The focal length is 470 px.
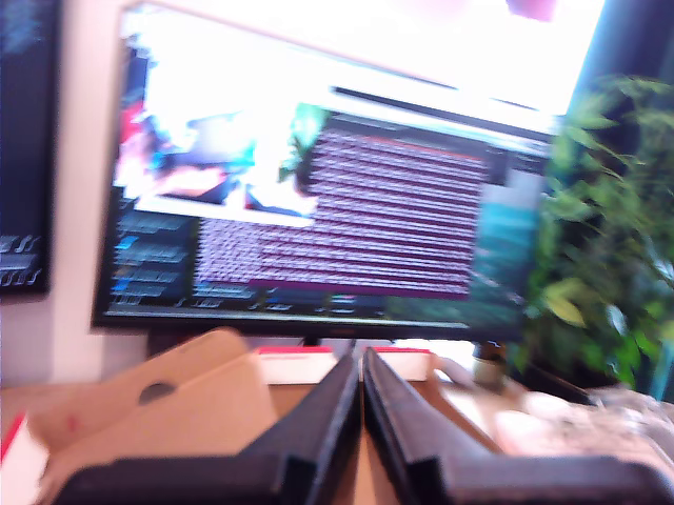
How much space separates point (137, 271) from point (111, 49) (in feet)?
0.81

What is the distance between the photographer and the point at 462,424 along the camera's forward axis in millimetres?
472

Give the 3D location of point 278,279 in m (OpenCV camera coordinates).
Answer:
(-0.081, 0.020, 0.547)

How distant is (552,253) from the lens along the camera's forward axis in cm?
75.2

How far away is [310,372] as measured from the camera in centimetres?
52.0

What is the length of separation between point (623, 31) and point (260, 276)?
2.116 feet

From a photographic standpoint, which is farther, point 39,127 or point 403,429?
point 39,127

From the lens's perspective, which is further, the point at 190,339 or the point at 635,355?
the point at 635,355

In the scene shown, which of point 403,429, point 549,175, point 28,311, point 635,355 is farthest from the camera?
point 635,355

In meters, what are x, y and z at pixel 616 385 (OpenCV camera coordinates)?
(0.437, 0.202, 0.783)

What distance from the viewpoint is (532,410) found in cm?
64.5

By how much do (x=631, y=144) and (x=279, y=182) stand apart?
1.773 feet

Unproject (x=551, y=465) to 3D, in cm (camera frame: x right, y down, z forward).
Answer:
(2.3, 2.4, 5.6)

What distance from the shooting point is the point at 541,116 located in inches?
25.71

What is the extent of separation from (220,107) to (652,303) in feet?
2.35

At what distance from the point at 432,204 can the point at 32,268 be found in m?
0.46

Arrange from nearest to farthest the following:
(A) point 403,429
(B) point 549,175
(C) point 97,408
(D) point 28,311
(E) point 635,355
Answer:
(A) point 403,429 < (C) point 97,408 < (D) point 28,311 < (B) point 549,175 < (E) point 635,355

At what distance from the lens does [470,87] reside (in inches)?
23.94

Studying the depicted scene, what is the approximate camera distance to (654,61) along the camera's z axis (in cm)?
73.0

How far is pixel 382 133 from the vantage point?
1.875 ft

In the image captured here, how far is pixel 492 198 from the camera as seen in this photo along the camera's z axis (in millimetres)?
638

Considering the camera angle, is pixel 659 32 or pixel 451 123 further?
pixel 659 32

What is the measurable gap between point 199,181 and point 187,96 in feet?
0.28
